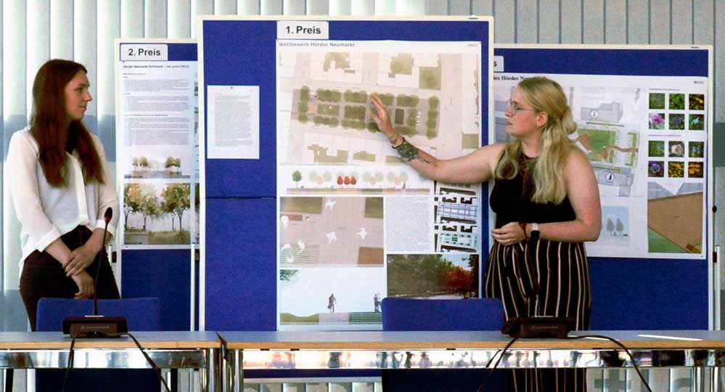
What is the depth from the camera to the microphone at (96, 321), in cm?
564.0
